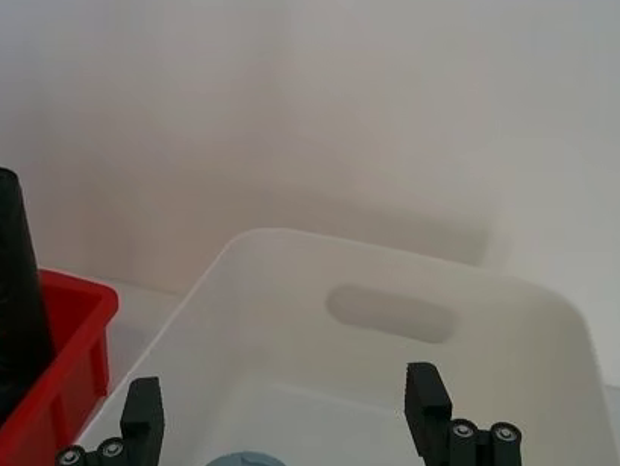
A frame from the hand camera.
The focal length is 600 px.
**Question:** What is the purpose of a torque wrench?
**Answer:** A torque wrench is used to tighten a fastener to a specified torque.

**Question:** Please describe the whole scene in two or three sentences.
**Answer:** A gripper with two black fingers is positioned over a white bin, in which the top of a rounded blue-grey object is partly visible. To the left stands a red container with a long black object in it. The background is a plain, pale wall with soft shadows.

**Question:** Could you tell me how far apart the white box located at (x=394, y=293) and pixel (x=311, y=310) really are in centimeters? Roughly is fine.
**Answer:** 5

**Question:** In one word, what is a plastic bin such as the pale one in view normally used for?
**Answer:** Storage

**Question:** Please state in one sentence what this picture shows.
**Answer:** The picture shows a white plastic bin with a handle slot in front of a pale wall, with part of a red container to its left and two black gripper fingers at the lower edge.

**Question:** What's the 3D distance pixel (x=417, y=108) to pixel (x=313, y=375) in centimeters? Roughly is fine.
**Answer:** 18

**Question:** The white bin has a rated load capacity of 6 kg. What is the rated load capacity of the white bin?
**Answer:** 6 kg

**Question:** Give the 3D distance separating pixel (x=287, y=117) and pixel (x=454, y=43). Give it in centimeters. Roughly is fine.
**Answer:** 11

